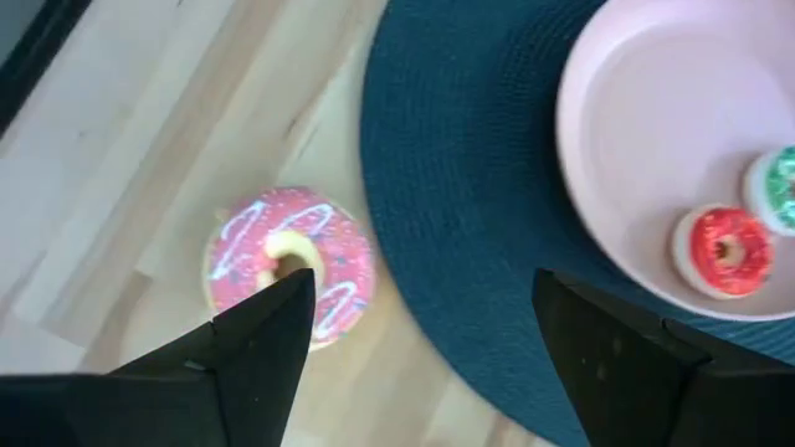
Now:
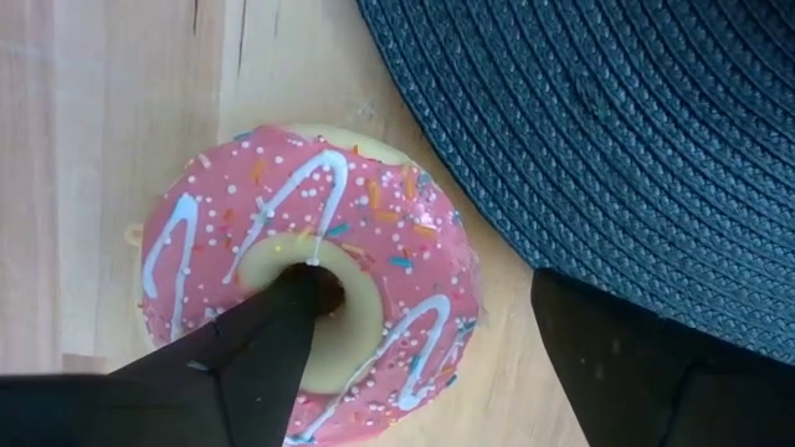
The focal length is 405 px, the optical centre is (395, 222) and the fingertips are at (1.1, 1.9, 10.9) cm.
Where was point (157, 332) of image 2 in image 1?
[217, 256]
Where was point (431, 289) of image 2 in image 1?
[348, 277]
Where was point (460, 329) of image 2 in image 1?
[356, 304]
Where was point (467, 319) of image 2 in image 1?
[362, 301]
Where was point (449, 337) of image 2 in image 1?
[350, 304]
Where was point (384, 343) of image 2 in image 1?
[320, 296]
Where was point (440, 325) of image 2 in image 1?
[347, 297]
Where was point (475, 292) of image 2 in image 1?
[369, 290]
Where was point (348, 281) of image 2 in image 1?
[315, 262]
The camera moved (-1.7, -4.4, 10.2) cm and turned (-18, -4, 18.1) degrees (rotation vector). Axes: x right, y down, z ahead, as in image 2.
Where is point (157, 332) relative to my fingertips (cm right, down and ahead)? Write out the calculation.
Same point in image 1: (217, 256)
Lens distortion: small
Without the rotation = (217, 256) rotated by (18, 4, -18.1) degrees = (248, 179)
Parallax in y = 179 - 332 = -153 px
Pixels from centre = 179 - 222 = -43 px
Depth = (focal length × move down - pixels from centre × move ahead) / parallax = (405 × (-4.4) - (-43) × 10.2) / (-153) = (-1782 - (-438.6)) / (-153) = -1343.4 / (-153) = 8.8 cm
Right of the camera = (x - centre x) × depth / focal length = (157 - 395) × 8.8 / 405 = -5.2 cm
Down from the camera = (y - centre y) × depth / focal length = (332 - 222) × 8.8 / 405 = 2.4 cm
Offset = (right, down, depth) - fingertips = (-5.2, 2.4, 8.8) - (1.1, 1.9, 10.9) = (-6.3, 0.5, -2.1) cm
If I closed now, would that point be between the fingertips? no
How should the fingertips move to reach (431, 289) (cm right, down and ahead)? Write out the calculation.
Same point in image 1: (348, 277)
Lens distortion: small
Without the rotation = (348, 277) rotated by (18, 4, -18.1) degrees = (375, 158)
Parallax in y = 158 - 289 = -131 px
Pixels from centre = 158 - 222 = -64 px
Depth = (focal length × move down - pixels from centre × move ahead) / parallax = (405 × (-4.4) - (-64) × 10.2) / (-131) = (-1782 - (-652.8)) / (-131) = -1129.2 / (-131) = 8.6 cm
Right of the camera = (x - centre x) × depth / focal length = (431 - 395) × 8.6 / 405 = 0.8 cm
Down from the camera = (y - centre y) × depth / focal length = (289 - 222) × 8.6 / 405 = 1.4 cm
Offset = (right, down, depth) - fingertips = (0.8, 1.4, 8.6) - (1.1, 1.9, 10.9) = (-0.3, -0.5, -2.3) cm
If I closed now, would that point be between the fingertips? maybe
